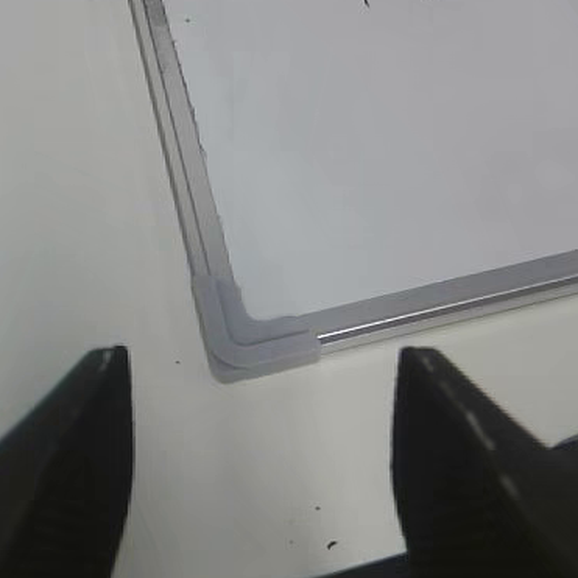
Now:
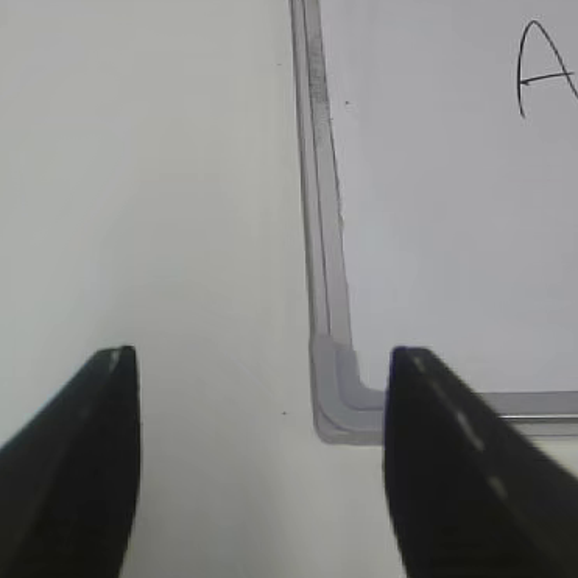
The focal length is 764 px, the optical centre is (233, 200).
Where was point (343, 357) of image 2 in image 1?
[226, 294]
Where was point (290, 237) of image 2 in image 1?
[152, 177]
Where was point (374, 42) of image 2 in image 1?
out of view
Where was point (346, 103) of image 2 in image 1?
[187, 20]
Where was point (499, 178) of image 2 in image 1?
[352, 76]
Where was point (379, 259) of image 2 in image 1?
[246, 184]
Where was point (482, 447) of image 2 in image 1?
on the gripper
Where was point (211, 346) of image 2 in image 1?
[89, 311]
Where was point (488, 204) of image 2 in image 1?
[346, 106]
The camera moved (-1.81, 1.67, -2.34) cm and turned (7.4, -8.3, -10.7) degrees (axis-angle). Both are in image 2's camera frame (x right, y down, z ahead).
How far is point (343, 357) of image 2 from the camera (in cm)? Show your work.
In image 1: (226, 294)
Lens distortion: small
Without the rotation = (226, 294) rotated by (-7.4, 8.3, 10.7) degrees = (311, 405)
Disparity in y = 405 − 357 = 48 px
Pixels from centre = 405 − 200 = 205 px
Depth = (focal length × move down − pixels from centre × move ahead) ÷ disparity = (764 × 1.67 − 205 × (-2.34)) ÷ 48 = (1275.88 − (-479.7)) ÷ 48 = 1755.58 ÷ 48 = 36.6 cm
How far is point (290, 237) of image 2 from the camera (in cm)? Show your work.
In image 1: (152, 177)
Lens distortion: small
Without the rotation = (152, 177) rotated by (-7.4, 8.3, 10.7) degrees = (259, 271)
Disparity in y = 271 − 237 = 34 px
Pixels from centre = 271 − 200 = 71 px
Depth = (focal length × move down − pixels from centre × move ahead) ÷ disparity = (764 × 1.67 − 71 × (-2.34)) ÷ 34 = (1275.88 − (-166.14)) ÷ 34 = 1442.02 ÷ 34 = 42.4 cm
